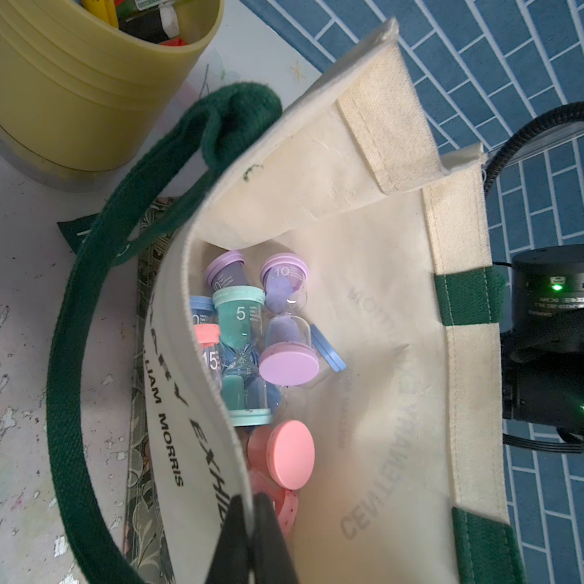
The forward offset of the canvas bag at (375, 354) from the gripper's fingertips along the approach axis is 0.156 m.
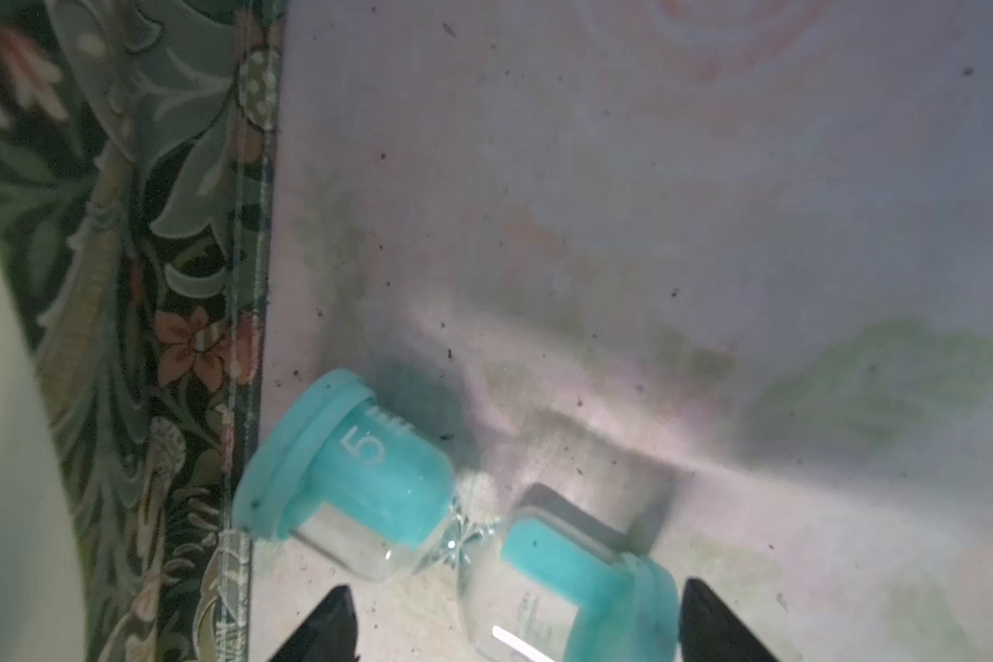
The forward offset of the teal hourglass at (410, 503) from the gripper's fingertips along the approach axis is 0.022 m.
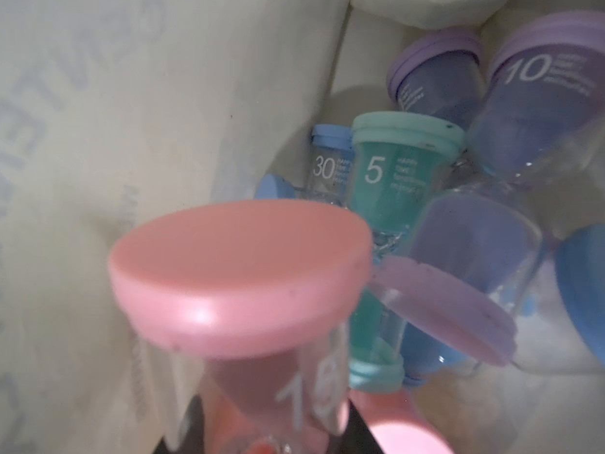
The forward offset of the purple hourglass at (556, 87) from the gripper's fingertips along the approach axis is 0.052 m.
